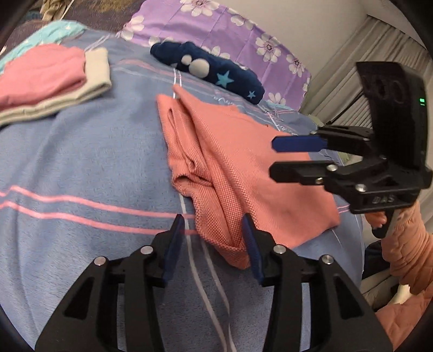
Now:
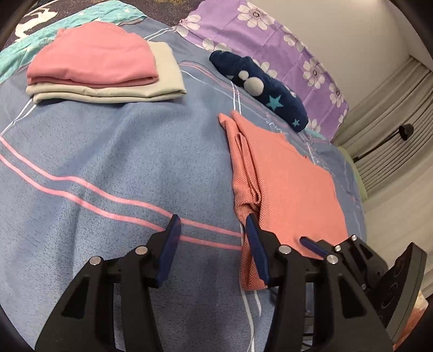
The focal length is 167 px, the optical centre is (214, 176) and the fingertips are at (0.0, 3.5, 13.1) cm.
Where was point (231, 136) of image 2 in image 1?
[163, 113]
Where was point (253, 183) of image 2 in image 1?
[191, 154]
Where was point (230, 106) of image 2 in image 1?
[168, 90]
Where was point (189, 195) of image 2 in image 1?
[112, 181]
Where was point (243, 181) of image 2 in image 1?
[177, 154]
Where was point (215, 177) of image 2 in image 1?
[143, 158]
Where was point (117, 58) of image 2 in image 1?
[52, 73]
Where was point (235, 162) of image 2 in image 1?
[167, 137]
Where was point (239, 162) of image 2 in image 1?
[172, 136]
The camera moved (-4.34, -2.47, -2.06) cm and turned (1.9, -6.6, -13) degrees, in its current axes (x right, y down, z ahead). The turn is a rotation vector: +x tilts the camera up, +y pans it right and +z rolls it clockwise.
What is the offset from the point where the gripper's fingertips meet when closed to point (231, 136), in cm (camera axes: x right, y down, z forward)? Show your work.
Match in image 1: (163, 113)
Lens distortion: too large to triangulate
Estimated depth ~ 20.7 cm
Right of the camera ~ 2.2 cm
Down from the camera ~ -5.1 cm
From the fingertips = (right, down, depth) - fingertips = (2.2, -5.1, 20.7) - (0.0, 3.5, 13.1) = (2.2, -8.6, 7.6) cm
Between the fingers? no
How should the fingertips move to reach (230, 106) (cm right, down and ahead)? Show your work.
Match in image 1: (168, 90)
Lens distortion: too large to triangulate
Estimated depth ~ 28.7 cm
Right of the camera ~ 2.9 cm
Down from the camera ~ -12.7 cm
From the fingertips = (right, down, depth) - fingertips = (2.9, -12.7, 28.7) - (0.0, 3.5, 13.1) = (2.9, -16.2, 15.6) cm
Between the fingers? no
